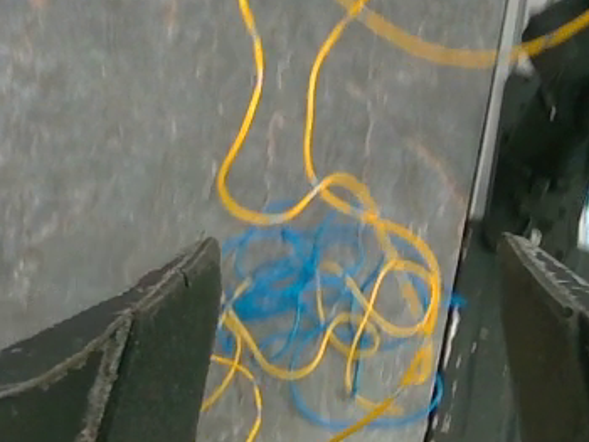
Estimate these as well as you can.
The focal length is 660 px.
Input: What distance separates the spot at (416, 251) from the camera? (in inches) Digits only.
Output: 17.6
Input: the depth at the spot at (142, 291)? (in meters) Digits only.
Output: 0.117
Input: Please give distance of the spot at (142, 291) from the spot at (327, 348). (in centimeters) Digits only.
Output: 29.2
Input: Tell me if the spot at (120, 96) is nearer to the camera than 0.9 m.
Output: yes
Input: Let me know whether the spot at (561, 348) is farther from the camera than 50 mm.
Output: yes
